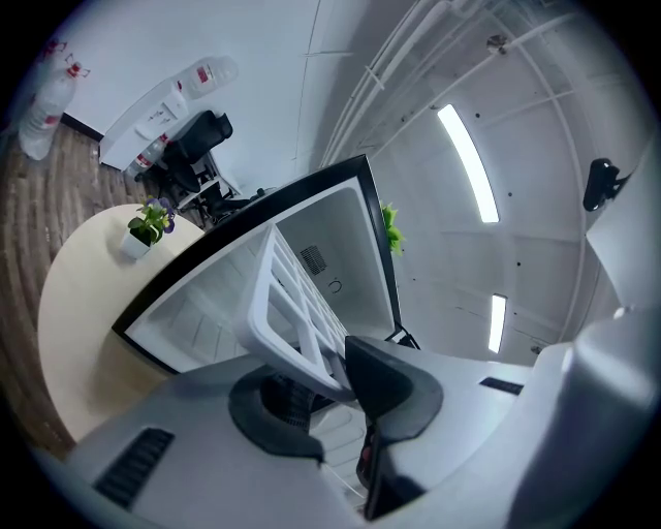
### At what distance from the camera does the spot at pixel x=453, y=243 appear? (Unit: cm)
272.3cm

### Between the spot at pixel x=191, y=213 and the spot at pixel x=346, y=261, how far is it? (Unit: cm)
269.5cm

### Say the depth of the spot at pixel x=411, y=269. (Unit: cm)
456.9cm

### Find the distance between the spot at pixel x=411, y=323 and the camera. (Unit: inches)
195.4in

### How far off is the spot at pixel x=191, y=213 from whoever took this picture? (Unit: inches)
73.2in

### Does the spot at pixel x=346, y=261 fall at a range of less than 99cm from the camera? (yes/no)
yes

